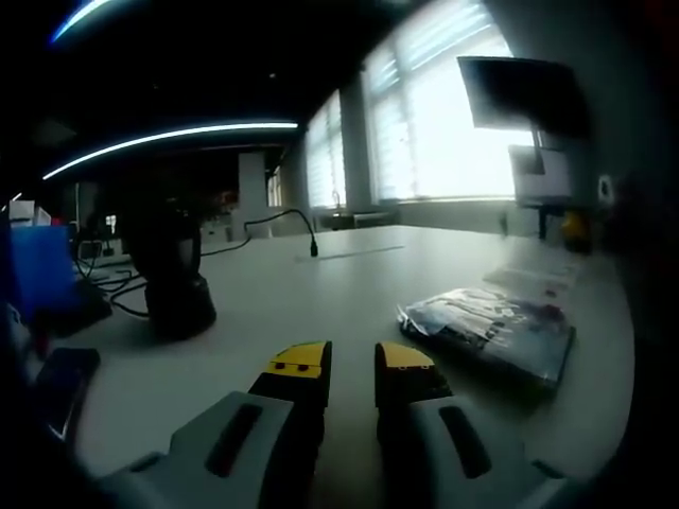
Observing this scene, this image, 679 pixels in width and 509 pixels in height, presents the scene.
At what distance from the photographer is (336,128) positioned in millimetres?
3003

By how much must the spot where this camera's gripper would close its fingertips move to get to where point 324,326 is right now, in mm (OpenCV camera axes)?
(-20, 33, 105)

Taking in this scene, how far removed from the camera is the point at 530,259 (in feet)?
1.252

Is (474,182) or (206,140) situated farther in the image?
(206,140)

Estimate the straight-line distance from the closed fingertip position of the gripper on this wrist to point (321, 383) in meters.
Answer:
0.045

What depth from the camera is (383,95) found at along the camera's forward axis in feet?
6.385

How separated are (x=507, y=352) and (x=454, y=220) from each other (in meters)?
1.570

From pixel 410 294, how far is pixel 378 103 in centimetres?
238.6

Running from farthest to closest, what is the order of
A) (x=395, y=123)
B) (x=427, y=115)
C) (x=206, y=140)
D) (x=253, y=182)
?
(x=253, y=182), (x=206, y=140), (x=395, y=123), (x=427, y=115)

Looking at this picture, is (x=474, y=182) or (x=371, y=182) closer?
(x=474, y=182)

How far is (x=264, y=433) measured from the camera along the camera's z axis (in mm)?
43

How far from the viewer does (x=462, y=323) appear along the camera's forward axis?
0.162 meters

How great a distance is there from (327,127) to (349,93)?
90.1 cm

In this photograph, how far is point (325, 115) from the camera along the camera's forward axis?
3.283 meters

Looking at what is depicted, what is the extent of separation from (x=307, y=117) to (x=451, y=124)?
10.236 feet

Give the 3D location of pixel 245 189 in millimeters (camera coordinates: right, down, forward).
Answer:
(-2210, -1291, 4519)

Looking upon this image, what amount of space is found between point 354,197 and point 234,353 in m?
2.643

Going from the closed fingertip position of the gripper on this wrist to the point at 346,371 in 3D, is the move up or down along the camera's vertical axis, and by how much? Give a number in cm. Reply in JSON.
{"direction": "down", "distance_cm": 4.2}

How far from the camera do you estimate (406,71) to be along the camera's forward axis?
1.567m

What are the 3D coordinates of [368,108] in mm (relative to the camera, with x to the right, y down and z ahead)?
(263, -1586, 2211)

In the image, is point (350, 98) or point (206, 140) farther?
point (206, 140)

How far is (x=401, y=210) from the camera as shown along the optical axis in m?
2.013

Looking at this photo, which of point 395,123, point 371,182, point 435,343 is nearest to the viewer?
point 435,343

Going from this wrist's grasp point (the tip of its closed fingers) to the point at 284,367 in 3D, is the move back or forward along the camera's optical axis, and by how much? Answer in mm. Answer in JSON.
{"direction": "back", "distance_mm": 41}

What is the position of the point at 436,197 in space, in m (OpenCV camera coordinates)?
(0.717, -0.394, 1.645)

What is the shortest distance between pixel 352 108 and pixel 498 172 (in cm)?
204.1

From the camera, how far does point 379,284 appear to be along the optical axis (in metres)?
0.355
